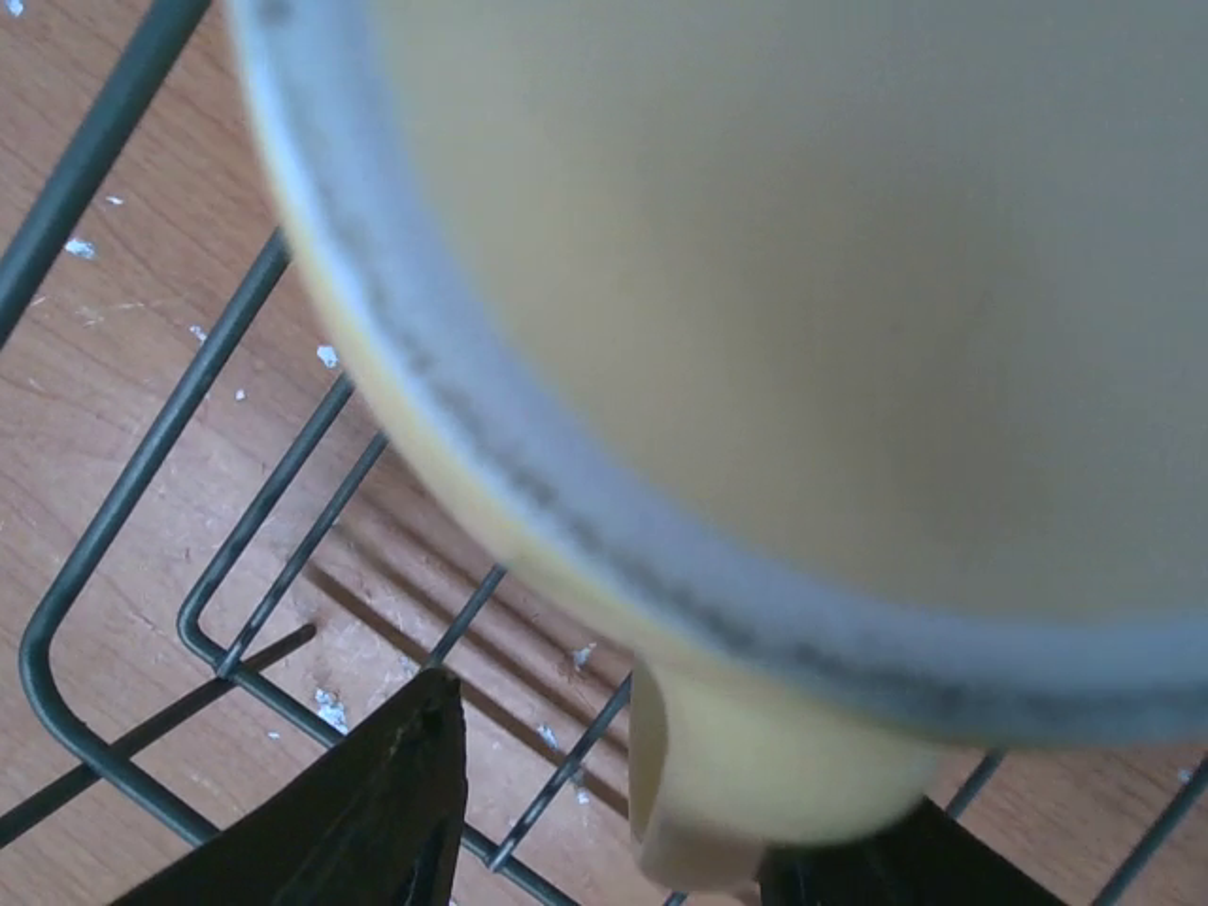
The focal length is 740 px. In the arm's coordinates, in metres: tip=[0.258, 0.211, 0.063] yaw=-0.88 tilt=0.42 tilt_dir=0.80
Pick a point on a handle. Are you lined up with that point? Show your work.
Handle: at (755, 812)
Where the gripper would land: (629, 593)
Gap right in the picture ≈ 0.015 m
Gap up in the picture ≈ 0.001 m
Picture right, in the arm's axes = (cos(yaw), sin(yaw)) = (cos(-0.88), sin(-0.88)) = (0.637, -0.771)
Picture up, in the arm's axes = (-sin(yaw), cos(yaw)) = (0.771, 0.637)
Move = gap right × picture right + gap up × picture up = 0.015 × (0.637, -0.771) + 0.001 × (0.771, 0.637) = (0.010, -0.011) m
Target = tip + move = (0.258, 0.211) + (0.010, -0.011) = (0.268, 0.200) m
Distance to move = √(0.010² + (-0.011)²) = 0.015 m
Lined up (within 0.02 m)? 0.015 < 0.02, so yes
